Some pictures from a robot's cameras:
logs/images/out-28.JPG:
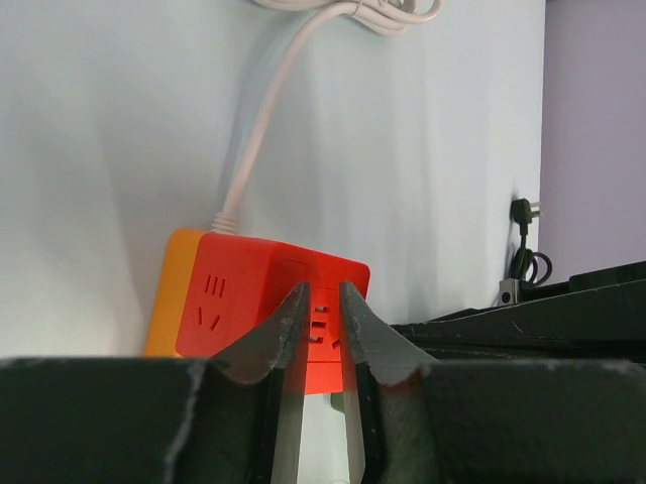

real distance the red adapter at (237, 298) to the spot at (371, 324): 60 millimeters.
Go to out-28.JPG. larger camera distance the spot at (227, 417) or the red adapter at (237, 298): The red adapter at (237, 298).
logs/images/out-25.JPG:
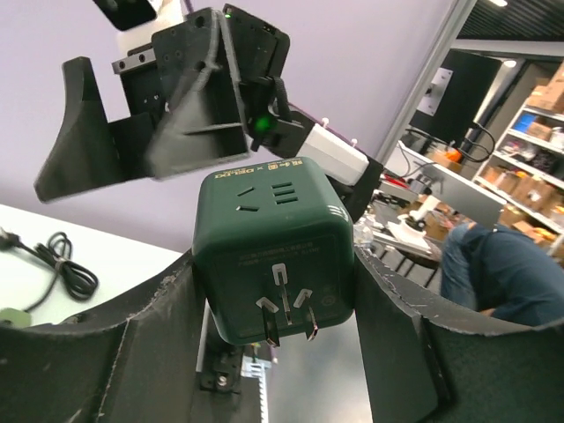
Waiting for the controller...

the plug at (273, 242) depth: 120 millimeters.
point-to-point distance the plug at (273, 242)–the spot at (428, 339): 63 millimeters.
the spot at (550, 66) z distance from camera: 4482 millimeters.
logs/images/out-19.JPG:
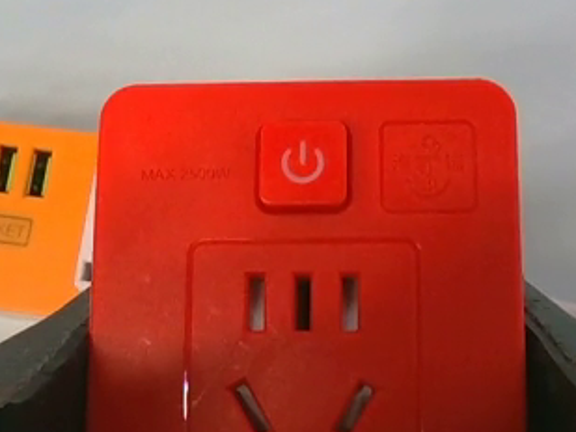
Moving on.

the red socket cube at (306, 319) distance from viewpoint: 110 millimeters.
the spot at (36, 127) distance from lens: 204 millimeters.
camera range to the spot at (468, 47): 240 millimeters.
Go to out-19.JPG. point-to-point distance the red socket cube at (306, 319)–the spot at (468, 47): 158 millimeters.
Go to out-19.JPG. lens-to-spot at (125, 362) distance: 108 millimeters.
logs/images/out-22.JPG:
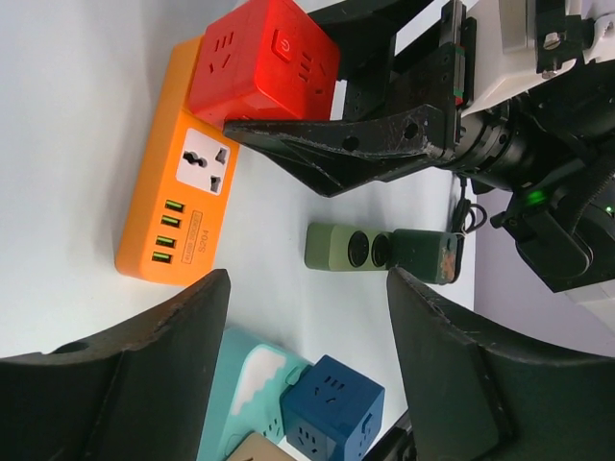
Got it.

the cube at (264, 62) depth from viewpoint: 181 millimeters.
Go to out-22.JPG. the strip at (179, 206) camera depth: 218 millimeters.
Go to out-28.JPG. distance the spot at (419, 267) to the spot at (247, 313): 284 millimeters.
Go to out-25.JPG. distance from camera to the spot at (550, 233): 3937 millimeters.
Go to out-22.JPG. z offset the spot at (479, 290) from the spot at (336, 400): 554 millimeters.
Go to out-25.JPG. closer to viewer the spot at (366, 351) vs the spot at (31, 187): The spot at (366, 351).
